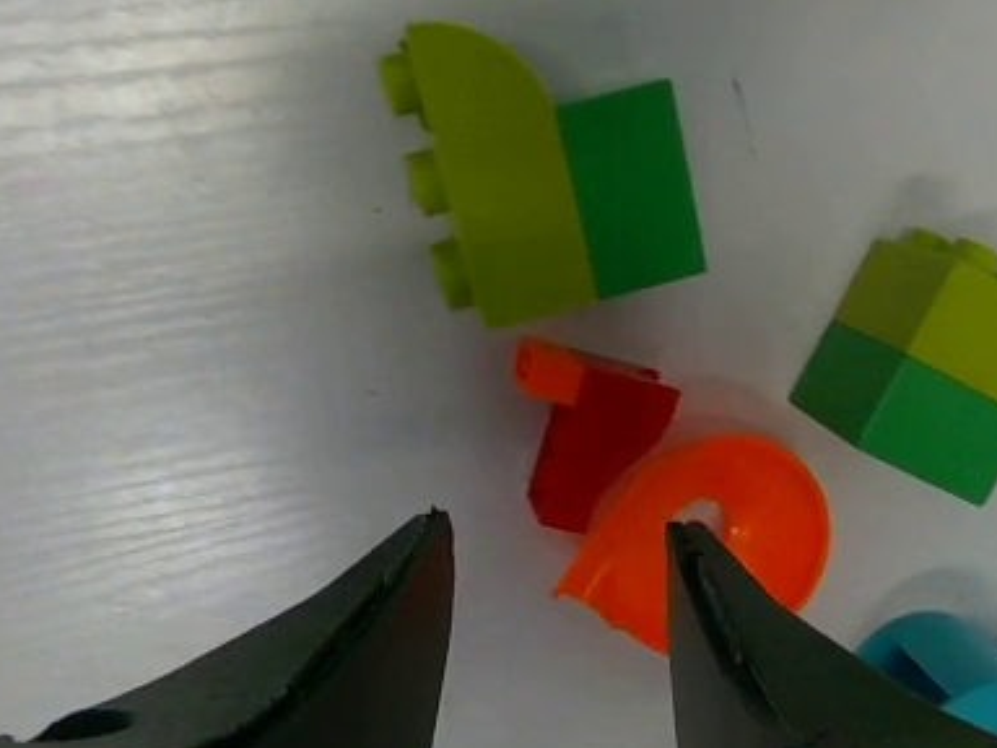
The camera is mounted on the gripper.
### What is the remaining forward travel for the fingers to reach the red brick at (595, 440), in centimeters?
Roughly 3.6 cm ahead of the tips.

